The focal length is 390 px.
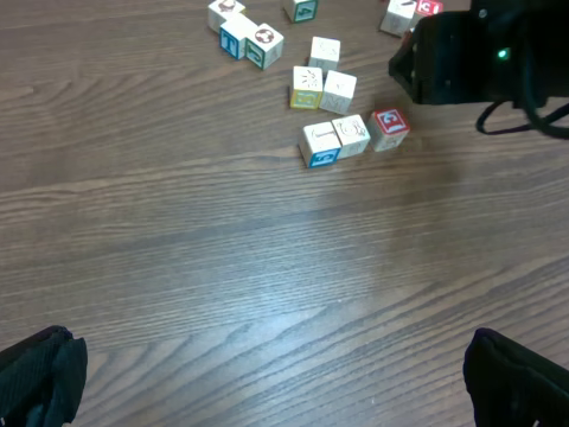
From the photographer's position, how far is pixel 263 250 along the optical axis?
35.1 cm

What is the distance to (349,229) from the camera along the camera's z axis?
1.217ft

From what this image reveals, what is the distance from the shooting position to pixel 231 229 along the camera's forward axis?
354mm

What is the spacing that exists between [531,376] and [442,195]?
348 millimetres

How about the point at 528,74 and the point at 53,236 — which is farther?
the point at 53,236

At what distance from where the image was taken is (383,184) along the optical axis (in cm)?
39.5

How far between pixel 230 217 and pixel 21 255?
0.604ft

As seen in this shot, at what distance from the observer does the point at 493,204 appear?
40.3 cm

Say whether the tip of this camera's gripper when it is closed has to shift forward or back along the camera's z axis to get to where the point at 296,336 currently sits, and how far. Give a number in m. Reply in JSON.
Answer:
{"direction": "forward", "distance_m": 0.231}

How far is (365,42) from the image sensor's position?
47.0cm

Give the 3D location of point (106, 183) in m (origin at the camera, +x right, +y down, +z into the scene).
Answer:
(-0.169, -0.029, 0.354)

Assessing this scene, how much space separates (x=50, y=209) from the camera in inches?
13.27

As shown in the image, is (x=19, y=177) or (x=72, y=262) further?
(x=19, y=177)

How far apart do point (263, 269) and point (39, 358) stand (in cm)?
26.9

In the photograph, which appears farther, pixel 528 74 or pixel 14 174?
pixel 14 174

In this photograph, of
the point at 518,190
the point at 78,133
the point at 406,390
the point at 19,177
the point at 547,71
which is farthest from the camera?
the point at 518,190

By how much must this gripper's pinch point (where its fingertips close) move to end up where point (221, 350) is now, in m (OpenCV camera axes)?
(-0.046, 0.078, 0.218)

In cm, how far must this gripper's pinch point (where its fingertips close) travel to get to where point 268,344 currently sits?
23.7

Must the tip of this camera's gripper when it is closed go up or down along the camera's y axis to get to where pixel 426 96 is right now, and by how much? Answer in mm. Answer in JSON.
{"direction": "up", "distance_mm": 124}

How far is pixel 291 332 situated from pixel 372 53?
33.7 cm

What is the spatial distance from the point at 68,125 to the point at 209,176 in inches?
6.03

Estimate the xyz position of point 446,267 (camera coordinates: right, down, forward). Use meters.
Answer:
(0.151, 0.051, 0.369)

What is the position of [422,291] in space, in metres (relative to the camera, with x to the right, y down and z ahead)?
(0.125, 0.071, 0.357)

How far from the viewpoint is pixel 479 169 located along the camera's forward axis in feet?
1.37

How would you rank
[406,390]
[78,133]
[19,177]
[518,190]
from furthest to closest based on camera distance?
[518,190] → [78,133] → [19,177] → [406,390]

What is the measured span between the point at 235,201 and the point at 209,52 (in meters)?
0.19

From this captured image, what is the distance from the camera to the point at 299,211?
371 mm
